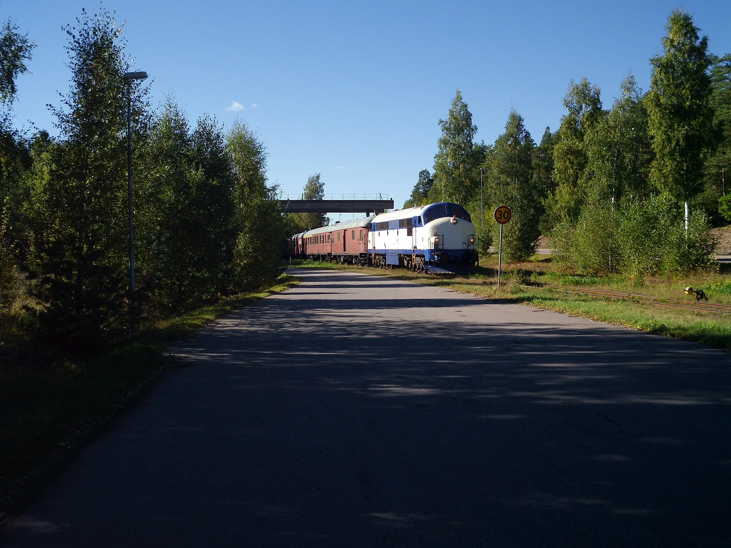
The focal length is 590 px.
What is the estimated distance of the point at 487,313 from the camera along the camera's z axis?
52.9ft

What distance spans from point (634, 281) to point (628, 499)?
77.1ft

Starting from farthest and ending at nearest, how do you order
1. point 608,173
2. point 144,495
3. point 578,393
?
point 608,173, point 578,393, point 144,495

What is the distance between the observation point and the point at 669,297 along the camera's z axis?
1958 centimetres

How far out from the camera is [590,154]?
42188 mm

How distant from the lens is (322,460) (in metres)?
5.05

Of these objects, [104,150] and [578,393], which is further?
[104,150]

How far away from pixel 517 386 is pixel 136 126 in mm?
12401

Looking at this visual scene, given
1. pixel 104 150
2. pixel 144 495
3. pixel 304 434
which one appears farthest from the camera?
pixel 104 150

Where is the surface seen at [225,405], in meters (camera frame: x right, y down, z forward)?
(-1.70, 1.60, 7.12)

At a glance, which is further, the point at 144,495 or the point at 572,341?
the point at 572,341

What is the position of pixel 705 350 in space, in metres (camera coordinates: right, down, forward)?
(5.66, 1.27, 9.74)

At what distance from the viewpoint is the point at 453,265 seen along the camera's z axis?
105 feet

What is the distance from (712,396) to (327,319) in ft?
34.9

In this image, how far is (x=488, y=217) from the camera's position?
6125 cm

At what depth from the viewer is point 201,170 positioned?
2403cm

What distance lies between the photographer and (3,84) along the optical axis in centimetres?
1431

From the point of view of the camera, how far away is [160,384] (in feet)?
28.0

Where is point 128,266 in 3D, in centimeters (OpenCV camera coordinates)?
(-643, -20, 1588)

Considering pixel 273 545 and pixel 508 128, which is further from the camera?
pixel 508 128

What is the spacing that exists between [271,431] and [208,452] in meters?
0.73

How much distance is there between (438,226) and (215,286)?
1314 cm

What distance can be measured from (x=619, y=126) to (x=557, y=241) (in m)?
11.2
